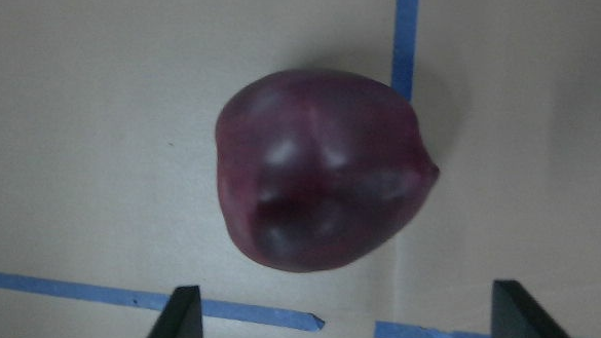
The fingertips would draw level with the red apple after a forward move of 1.1 cm.
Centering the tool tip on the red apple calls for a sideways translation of 0.6 cm left.
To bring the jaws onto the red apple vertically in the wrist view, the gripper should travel 4.2 cm up.
